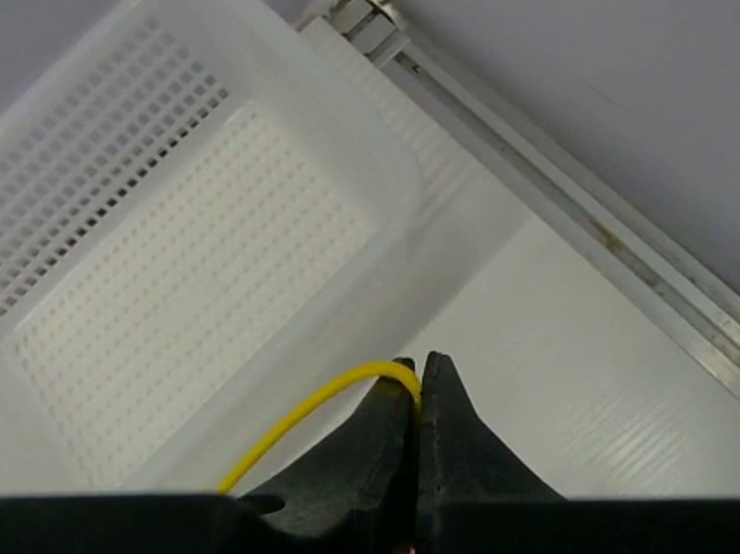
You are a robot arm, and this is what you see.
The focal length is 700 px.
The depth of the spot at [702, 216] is 358 millimetres.
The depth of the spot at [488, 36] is 424 millimetres.
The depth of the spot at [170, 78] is 496 millimetres.
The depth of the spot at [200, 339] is 485 millimetres.
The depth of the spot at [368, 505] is 73 millimetres.
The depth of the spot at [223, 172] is 520 millimetres.
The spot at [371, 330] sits 444 millimetres from the camera.
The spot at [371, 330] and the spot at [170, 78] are 225 millimetres apart.
